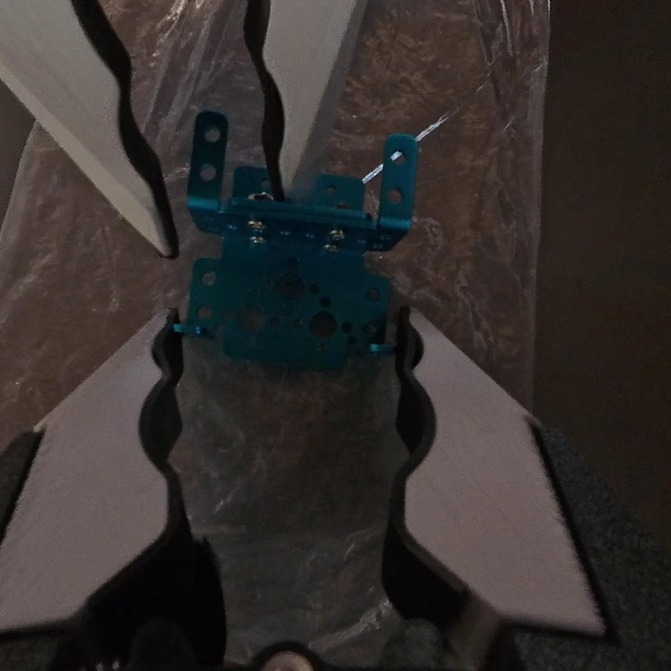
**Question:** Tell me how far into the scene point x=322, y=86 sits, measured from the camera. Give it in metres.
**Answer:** 0.111 m

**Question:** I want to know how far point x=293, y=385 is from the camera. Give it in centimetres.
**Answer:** 15.0 cm

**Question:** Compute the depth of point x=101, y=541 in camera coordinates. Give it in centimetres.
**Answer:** 6.6 cm

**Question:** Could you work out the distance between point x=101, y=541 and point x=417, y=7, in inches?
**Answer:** 8.0 in

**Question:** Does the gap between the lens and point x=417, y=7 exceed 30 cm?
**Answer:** no

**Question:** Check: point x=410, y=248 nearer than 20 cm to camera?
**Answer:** yes

